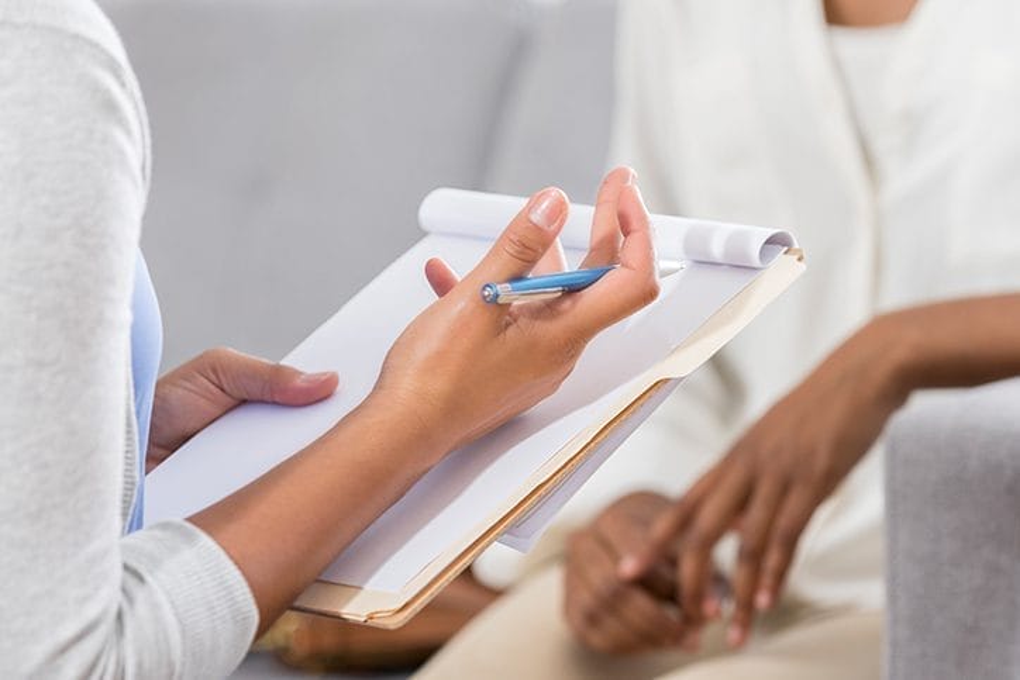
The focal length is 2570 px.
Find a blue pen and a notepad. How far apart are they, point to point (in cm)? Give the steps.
Blue pen: pixel (543, 286), depth ≈ 122.2 cm
Notepad: pixel (512, 454), depth ≈ 125.7 cm
Gap across the image ≈ 8.3 cm
Depth gap = 125.7 - 122.2 = 3.5 cm
Total distance = √(gap across the image² + depth gap²) = √(8.3² + 3.5²) = 9.0 cm
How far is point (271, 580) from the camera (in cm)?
118.1
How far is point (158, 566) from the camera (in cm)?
116.0
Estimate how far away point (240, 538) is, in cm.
118.3
